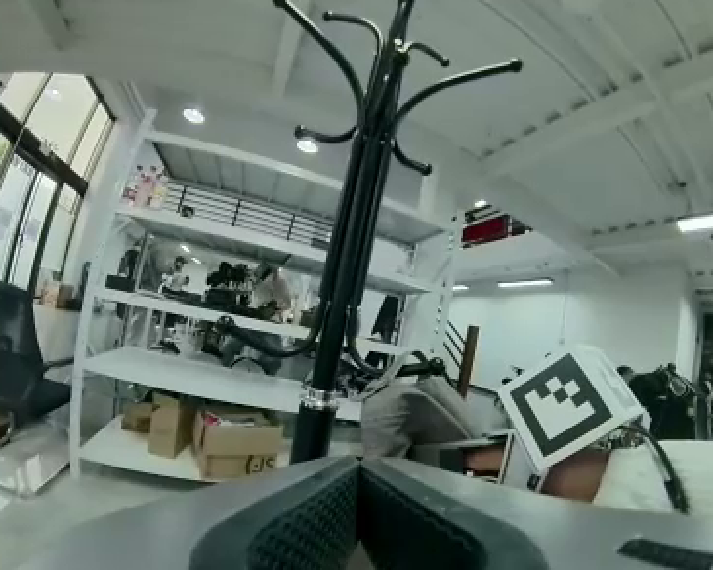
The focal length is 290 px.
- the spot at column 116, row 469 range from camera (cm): 113.2
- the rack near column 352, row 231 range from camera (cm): 36.5
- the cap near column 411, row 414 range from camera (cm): 25.9
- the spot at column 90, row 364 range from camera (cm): 106.6
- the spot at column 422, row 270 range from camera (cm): 211.3
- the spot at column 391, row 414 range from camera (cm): 26.4
